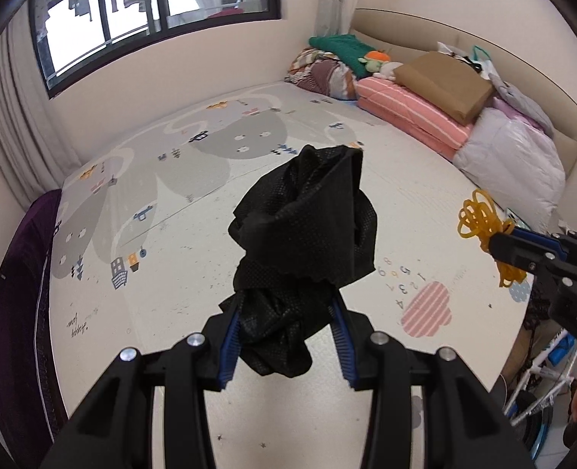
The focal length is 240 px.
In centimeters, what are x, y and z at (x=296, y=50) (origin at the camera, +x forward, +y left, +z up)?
(120.7, -5.5, 122.4)

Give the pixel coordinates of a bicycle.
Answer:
(546, 371)

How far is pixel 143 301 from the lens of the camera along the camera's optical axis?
17.64 inches

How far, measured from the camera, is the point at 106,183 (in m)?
0.738

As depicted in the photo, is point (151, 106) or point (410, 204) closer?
point (410, 204)

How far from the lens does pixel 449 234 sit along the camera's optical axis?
549 mm

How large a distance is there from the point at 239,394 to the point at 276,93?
4.522 feet

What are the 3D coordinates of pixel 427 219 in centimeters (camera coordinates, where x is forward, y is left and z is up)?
(58.1, -39.5, 4.5)

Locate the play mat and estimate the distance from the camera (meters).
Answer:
[172,249], 0.536 meters

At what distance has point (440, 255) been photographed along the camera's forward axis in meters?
0.509

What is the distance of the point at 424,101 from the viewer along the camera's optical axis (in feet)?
2.445

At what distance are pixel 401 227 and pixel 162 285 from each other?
610 mm

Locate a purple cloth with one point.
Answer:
[16,294]

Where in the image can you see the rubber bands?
[481,222]

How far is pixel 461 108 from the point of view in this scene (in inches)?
23.85

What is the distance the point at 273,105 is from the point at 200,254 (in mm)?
887

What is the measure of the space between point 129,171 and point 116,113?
524 mm

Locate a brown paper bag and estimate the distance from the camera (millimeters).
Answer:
(447, 85), 641 millimeters

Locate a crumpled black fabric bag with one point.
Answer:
(306, 226)

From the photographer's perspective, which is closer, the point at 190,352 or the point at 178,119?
the point at 190,352

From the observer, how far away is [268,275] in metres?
0.092

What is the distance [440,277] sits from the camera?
475mm

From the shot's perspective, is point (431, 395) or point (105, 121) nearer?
point (431, 395)
